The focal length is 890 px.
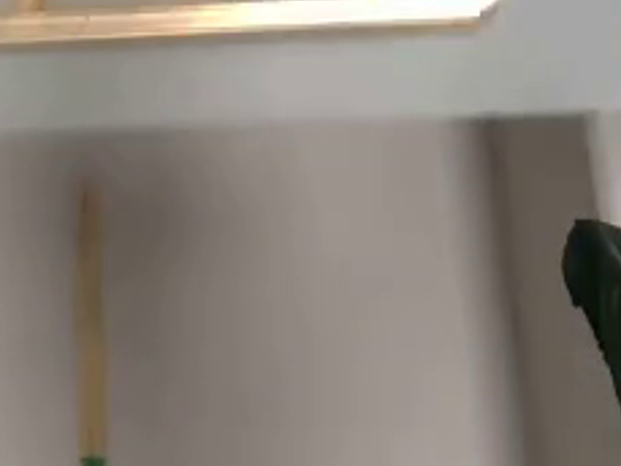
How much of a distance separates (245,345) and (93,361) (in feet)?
0.267

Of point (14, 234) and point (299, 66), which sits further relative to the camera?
point (14, 234)

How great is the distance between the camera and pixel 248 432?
17.72 inches

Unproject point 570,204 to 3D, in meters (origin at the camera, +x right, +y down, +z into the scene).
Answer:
(0.110, -0.012, 0.405)

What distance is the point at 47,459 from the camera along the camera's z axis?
0.442 meters

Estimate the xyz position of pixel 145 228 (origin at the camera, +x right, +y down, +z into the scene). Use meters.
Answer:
(-0.093, -0.002, 0.482)

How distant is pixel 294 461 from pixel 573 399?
0.445 ft

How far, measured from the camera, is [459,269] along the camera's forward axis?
1.578 feet

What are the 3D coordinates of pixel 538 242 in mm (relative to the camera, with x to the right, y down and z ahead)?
(106, 5, 441)

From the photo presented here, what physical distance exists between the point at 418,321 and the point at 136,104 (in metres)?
0.216

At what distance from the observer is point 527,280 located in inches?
18.05

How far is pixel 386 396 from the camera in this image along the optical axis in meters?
0.458

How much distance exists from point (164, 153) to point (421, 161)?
0.469ft

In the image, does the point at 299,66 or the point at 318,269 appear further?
the point at 318,269

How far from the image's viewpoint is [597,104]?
13.62 inches

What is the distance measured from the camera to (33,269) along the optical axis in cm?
47.0

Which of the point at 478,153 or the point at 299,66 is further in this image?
the point at 478,153

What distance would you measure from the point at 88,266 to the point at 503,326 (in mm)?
221

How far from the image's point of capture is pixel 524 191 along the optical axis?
45.9 centimetres

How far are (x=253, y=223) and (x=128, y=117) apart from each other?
17.2cm

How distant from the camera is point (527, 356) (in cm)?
46.1
